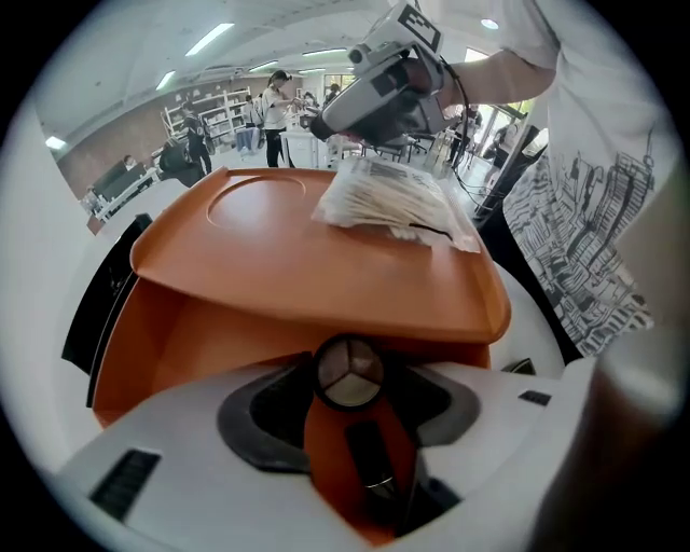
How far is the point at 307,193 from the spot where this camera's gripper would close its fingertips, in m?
0.125

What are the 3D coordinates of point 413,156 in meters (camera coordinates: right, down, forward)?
(1.299, -2.256, 2.542)

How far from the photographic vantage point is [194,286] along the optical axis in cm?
6.7

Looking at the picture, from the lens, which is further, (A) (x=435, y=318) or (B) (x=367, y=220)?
(B) (x=367, y=220)

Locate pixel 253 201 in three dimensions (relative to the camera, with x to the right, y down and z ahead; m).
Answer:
(-0.070, -0.058, 0.110)

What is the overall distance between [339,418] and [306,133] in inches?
99.81

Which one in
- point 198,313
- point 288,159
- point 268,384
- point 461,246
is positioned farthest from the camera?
point 288,159

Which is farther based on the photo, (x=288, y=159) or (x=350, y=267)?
(x=288, y=159)

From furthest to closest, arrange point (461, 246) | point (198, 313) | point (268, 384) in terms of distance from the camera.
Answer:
point (198, 313) > point (461, 246) > point (268, 384)

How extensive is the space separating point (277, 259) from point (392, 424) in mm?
138

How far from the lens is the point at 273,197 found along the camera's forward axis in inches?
4.47

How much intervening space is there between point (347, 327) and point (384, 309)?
0.69 inches

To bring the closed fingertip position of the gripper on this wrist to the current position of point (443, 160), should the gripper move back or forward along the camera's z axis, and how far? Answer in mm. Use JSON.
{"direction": "forward", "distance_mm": 2178}

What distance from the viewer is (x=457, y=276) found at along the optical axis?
81mm

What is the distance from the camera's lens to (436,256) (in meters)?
0.088

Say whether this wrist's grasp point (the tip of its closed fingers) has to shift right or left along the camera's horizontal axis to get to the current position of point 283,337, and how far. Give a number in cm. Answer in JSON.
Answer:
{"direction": "left", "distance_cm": 5.5}

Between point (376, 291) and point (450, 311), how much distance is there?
0.123ft

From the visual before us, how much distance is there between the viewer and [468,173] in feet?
6.961

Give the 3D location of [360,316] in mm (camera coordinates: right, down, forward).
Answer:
(7, 17, 67)

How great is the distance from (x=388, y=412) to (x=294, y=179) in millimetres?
217

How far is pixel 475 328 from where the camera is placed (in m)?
0.065

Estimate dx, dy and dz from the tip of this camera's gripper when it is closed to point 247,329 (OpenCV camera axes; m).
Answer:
(-0.086, -0.011, 0.005)

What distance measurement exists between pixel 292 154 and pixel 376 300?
279.0 centimetres

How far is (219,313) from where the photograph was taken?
11.8cm

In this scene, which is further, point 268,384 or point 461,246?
point 461,246

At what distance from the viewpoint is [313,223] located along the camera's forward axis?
9.7 cm

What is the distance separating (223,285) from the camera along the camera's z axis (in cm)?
6.9
